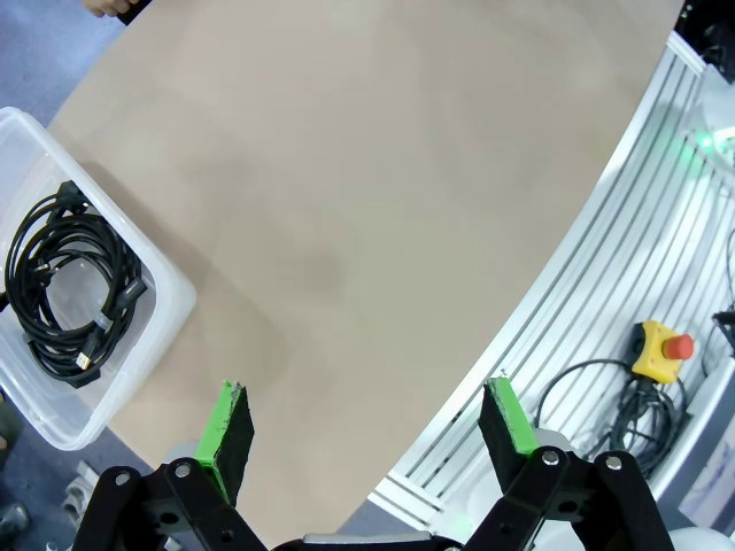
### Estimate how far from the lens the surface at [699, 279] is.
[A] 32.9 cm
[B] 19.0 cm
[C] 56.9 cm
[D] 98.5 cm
[C] 56.9 cm

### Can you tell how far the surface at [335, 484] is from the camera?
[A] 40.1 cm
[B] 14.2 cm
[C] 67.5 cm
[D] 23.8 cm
[A] 40.1 cm

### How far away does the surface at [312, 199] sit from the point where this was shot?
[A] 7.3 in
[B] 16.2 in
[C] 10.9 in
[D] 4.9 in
[B] 16.2 in

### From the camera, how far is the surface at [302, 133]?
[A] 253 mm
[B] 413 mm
[B] 413 mm

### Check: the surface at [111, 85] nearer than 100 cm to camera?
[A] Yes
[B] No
[A] Yes

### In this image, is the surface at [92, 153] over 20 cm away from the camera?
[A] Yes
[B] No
[A] Yes

